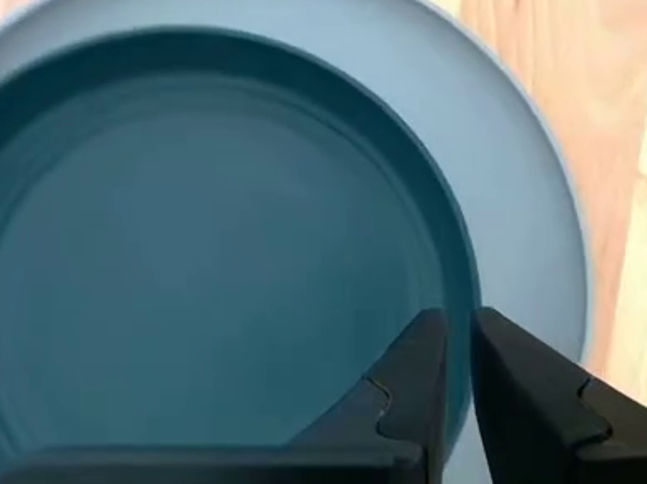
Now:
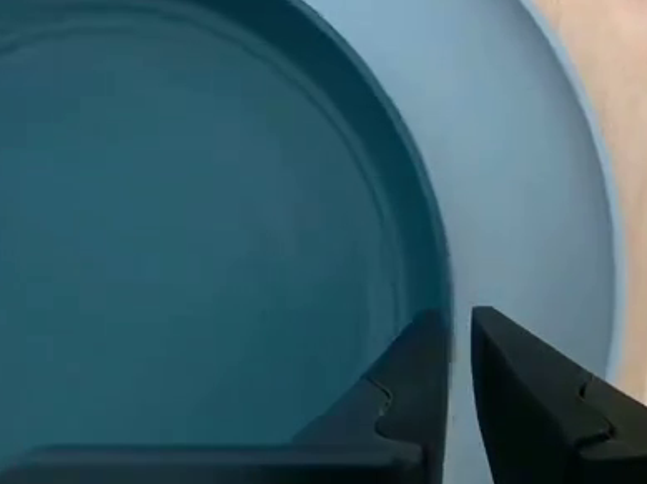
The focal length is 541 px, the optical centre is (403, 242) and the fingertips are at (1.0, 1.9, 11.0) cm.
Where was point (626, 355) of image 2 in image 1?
[592, 359]
